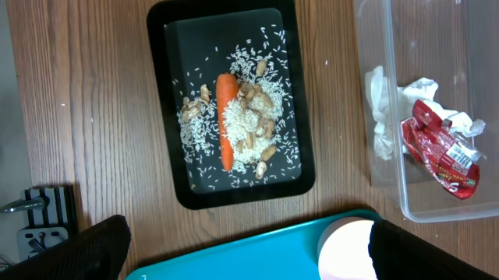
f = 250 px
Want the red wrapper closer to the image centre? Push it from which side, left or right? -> right
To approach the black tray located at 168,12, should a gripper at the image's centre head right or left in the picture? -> left
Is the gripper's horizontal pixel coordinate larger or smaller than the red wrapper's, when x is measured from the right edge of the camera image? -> larger
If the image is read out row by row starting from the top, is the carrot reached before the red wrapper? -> yes
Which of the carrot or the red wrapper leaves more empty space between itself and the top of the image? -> the red wrapper
